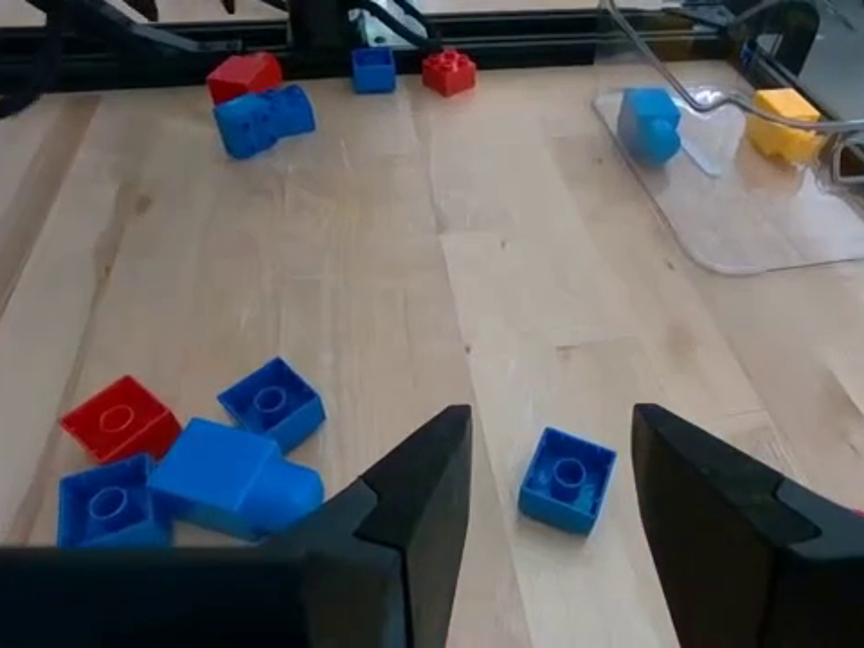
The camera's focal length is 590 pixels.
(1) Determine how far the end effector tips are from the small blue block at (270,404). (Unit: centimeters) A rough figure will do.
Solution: Close to 19 centimeters.
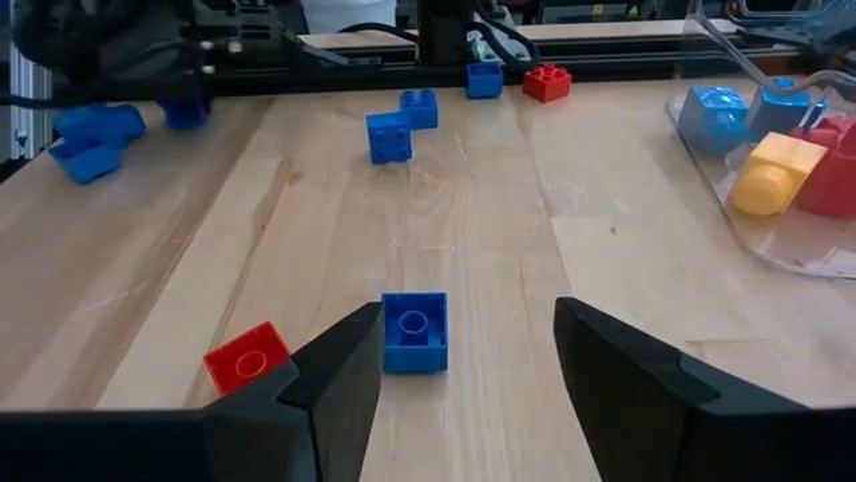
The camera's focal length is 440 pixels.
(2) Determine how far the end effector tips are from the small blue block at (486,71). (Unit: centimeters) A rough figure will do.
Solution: Close to 36 centimeters.
